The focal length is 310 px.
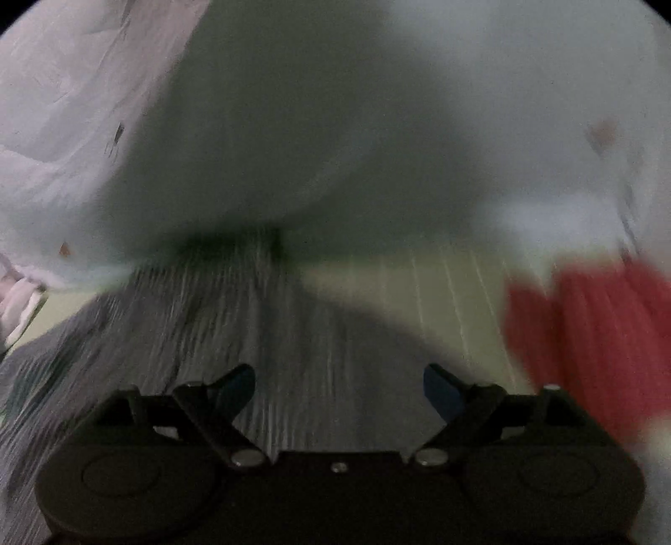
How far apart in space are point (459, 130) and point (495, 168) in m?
0.069

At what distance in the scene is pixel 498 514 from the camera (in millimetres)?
37

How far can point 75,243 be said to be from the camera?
1.242ft

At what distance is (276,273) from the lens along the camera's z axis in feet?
1.060

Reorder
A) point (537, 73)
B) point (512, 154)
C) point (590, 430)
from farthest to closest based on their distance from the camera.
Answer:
point (512, 154)
point (537, 73)
point (590, 430)

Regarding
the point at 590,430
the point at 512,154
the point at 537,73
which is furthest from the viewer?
the point at 512,154

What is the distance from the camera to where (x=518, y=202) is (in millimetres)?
346

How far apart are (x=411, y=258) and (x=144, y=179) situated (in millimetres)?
331

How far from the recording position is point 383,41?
0.211 m

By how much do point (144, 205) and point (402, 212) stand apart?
323 mm

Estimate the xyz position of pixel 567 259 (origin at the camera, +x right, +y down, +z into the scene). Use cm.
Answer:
(28.1, -4.1, 31.5)

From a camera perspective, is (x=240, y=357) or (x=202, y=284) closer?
(x=240, y=357)

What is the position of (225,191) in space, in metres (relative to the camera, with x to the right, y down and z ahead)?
(-0.132, -0.114, 0.327)

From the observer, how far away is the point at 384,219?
37.2 centimetres

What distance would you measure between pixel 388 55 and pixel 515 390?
0.307 m

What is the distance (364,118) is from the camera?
27.1 centimetres

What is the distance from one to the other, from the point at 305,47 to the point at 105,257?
433mm

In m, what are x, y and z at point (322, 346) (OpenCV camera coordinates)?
(-0.017, 0.049, 0.281)

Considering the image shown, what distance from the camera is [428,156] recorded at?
304 mm

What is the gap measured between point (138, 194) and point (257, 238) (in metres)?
0.168

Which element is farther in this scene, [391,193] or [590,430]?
[391,193]

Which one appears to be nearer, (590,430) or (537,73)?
(590,430)

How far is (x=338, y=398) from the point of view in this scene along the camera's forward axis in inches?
9.33
